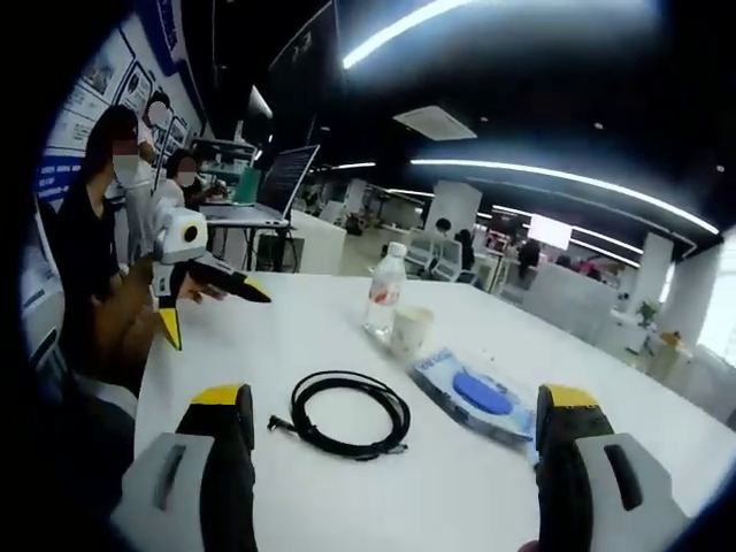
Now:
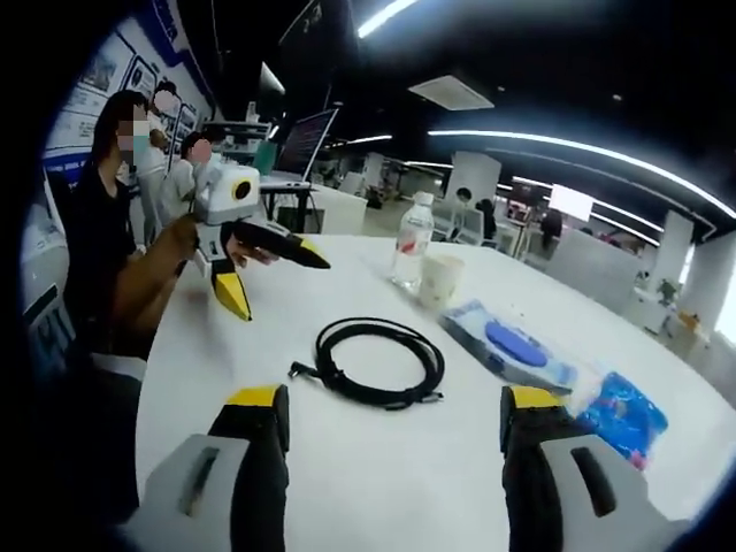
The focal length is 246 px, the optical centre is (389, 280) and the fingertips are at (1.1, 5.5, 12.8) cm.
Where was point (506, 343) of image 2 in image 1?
[472, 394]
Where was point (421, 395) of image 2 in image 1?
[388, 446]
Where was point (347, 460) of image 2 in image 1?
[321, 503]
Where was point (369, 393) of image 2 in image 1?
[340, 447]
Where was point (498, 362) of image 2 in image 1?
[463, 413]
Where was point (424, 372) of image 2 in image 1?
[391, 425]
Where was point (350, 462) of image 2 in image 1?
[323, 505]
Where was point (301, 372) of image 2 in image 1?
[279, 425]
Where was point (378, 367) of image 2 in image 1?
[349, 420]
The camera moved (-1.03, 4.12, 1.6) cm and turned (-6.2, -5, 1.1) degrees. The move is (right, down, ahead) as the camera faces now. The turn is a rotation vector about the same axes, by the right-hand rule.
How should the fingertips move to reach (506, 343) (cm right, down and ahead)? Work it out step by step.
In image 1: (472, 394)
Lens distortion: too large to triangulate
Estimated depth ≈ 29.6 cm
Right of the camera ≈ 15.7 cm
Down from the camera ≈ 8.4 cm
Offset = (right, down, depth) − fingertips = (15.7, 8.4, 29.6) − (1.1, 5.5, 12.8) = (14.6, 2.9, 16.8) cm
Would the fingertips close on that exact spot? no
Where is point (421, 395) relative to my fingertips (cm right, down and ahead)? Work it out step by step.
In image 1: (388, 446)
Lens distortion: too large to triangulate
Estimated depth ≈ 20.5 cm
Right of the camera ≈ 2.9 cm
Down from the camera ≈ 10.4 cm
Offset = (right, down, depth) − fingertips = (2.9, 10.4, 20.5) − (1.1, 5.5, 12.8) = (1.8, 4.9, 7.7) cm
Would the fingertips close on that exact spot? no
